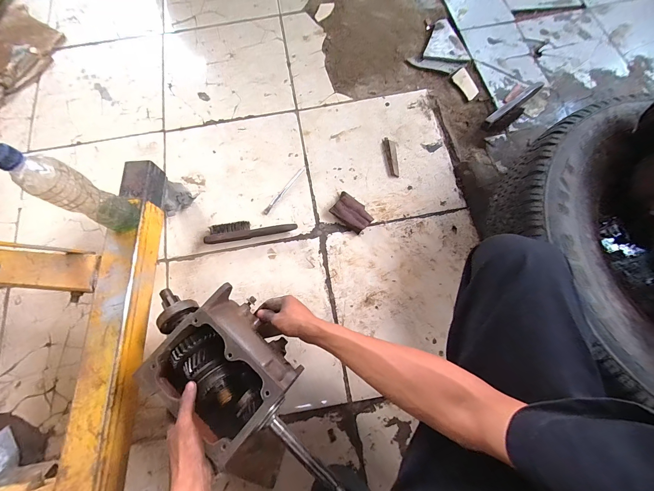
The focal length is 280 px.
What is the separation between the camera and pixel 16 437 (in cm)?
61.7

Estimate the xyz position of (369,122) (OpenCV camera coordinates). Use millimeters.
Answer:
(124, -363, 831)

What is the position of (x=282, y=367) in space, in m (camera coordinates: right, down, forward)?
(-0.077, 0.210, 0.486)

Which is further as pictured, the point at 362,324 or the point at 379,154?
the point at 379,154

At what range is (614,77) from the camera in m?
0.834

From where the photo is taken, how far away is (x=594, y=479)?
20.1cm

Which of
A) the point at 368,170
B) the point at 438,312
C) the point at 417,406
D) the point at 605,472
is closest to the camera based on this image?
the point at 605,472

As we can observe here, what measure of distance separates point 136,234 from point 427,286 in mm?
658

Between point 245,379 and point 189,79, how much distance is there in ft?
2.947

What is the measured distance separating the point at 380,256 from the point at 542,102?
65.5cm

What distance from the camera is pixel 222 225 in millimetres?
722

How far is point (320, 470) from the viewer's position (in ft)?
1.493

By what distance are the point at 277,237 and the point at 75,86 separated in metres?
0.843

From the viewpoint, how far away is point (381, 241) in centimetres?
72.2

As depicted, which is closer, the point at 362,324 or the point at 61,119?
the point at 362,324

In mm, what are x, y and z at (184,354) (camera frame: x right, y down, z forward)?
(-243, 187, 482)

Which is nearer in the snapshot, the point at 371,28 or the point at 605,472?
the point at 605,472

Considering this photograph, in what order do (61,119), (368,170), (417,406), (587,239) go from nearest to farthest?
(417,406), (587,239), (368,170), (61,119)

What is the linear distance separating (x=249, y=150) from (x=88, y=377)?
0.632 m

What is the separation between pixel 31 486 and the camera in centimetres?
47.6

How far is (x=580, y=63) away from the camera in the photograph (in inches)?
33.36

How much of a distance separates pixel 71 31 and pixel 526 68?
4.916 ft

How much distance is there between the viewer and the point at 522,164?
604mm
